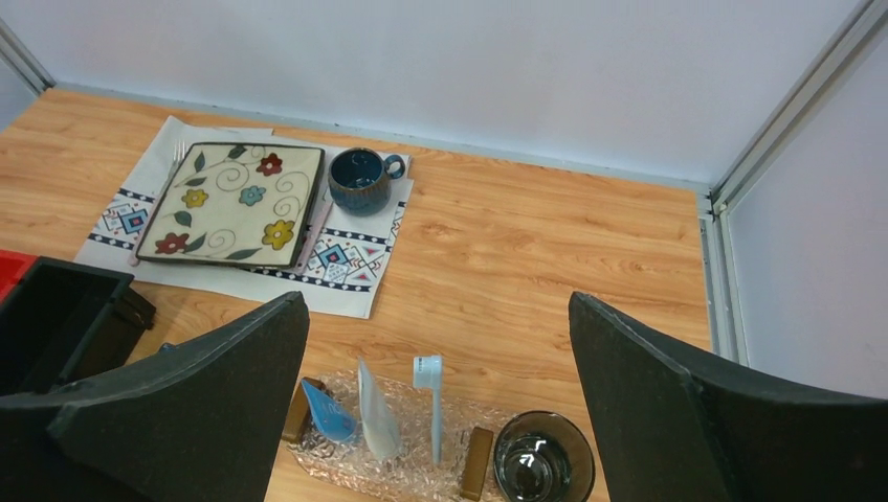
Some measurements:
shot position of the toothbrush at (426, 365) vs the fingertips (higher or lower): lower
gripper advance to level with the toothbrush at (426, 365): 62 millimetres
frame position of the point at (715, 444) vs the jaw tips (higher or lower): lower
